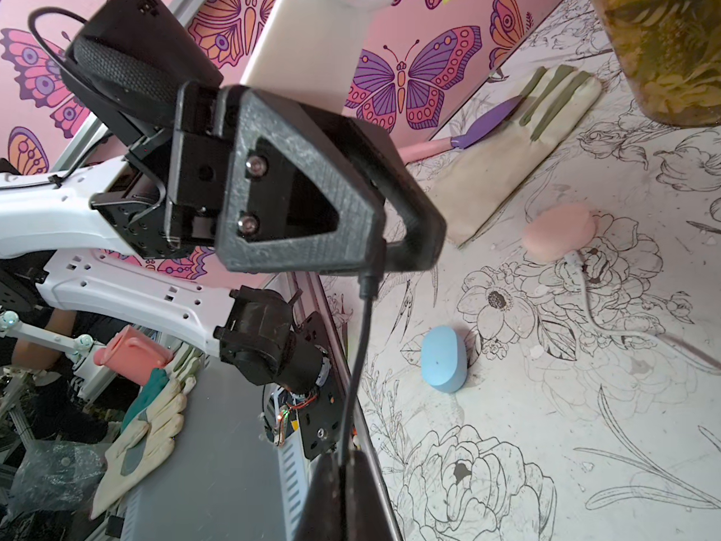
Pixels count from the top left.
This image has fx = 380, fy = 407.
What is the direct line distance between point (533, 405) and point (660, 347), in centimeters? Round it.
Approximately 9 cm
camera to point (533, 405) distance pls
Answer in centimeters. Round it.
Approximately 32 cm
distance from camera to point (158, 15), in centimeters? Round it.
Approximately 19 cm
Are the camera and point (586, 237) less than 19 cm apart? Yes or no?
No
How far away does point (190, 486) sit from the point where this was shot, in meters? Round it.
Approximately 0.57 m
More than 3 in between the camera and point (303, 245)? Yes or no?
Yes
